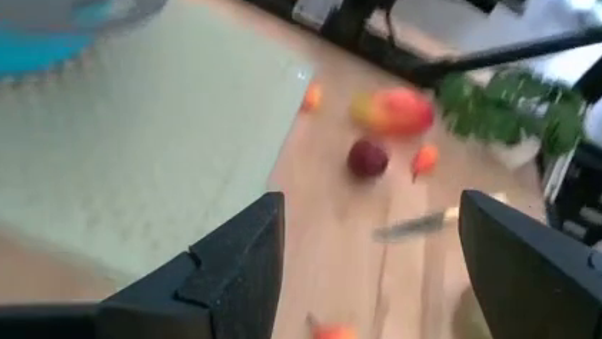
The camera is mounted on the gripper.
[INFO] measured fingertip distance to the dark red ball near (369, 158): 16.4in
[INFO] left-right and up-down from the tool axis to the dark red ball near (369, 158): right 1.4in, down 6.2in
